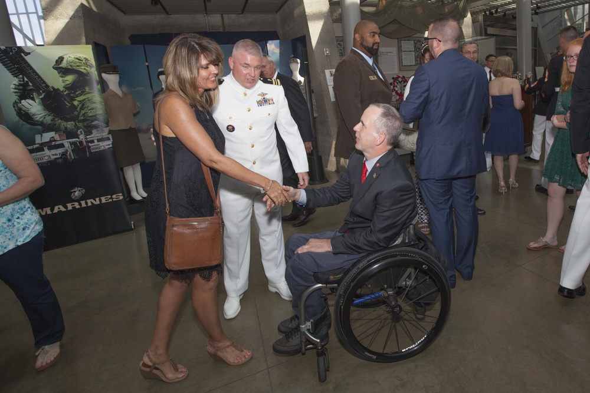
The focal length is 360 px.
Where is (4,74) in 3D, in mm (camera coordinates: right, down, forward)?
(-2675, -1124, 3342)

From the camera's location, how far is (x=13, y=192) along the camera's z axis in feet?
5.54

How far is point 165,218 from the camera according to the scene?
1.60 metres

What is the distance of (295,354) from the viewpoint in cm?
192

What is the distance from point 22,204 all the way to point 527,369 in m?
2.57

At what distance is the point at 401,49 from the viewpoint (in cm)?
761

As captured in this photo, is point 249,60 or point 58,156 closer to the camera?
point 249,60

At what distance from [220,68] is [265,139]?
2.06ft

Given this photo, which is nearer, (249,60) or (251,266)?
(249,60)

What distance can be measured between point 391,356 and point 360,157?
97 centimetres

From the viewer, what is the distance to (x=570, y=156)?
2.60 m

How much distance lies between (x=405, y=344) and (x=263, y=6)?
6357 millimetres

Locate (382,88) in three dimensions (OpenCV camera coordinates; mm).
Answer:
(719, -891, 2979)

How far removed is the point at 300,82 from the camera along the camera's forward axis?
5469 millimetres

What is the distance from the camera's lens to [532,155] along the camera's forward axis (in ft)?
18.0

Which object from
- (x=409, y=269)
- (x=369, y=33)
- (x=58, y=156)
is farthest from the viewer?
(x=58, y=156)

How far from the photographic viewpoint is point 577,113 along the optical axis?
1.98m

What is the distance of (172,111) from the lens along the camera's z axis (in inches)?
58.0

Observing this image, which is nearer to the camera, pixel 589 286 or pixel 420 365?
pixel 420 365

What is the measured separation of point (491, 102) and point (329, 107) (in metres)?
2.49

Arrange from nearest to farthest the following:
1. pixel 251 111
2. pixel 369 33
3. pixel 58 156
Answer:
pixel 251 111, pixel 369 33, pixel 58 156

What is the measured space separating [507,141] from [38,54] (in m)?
4.95

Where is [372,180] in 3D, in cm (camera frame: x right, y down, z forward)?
(36, -8, 170)
